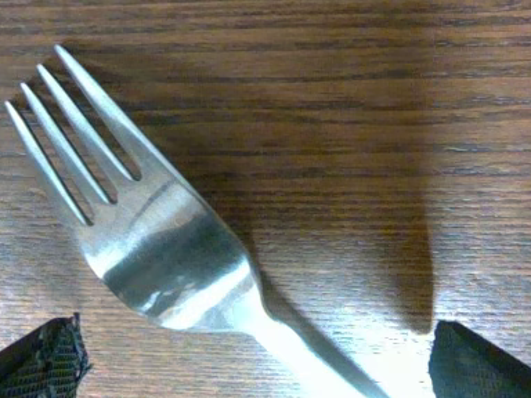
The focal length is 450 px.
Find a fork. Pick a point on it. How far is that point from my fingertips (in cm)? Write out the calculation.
Where the fingertips would meet: at (250, 342), depth ≈ 9.5 cm
Fork: at (165, 253), depth ≈ 9.8 cm
Ahead = object depth - fingertip depth = 9.8 - 9.5 = 0.3 cm
Right of the fingertips ≈ -1.9 cm
Down from the fingertips ≈ -1.8 cm
Straight-line distance = √(ahead² + right² + down²) = √(0.3² + (-1.9)² + (-1.8)²) = 2.6 cm
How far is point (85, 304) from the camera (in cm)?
10.8
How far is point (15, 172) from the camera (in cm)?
10.1
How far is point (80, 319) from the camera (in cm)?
10.9
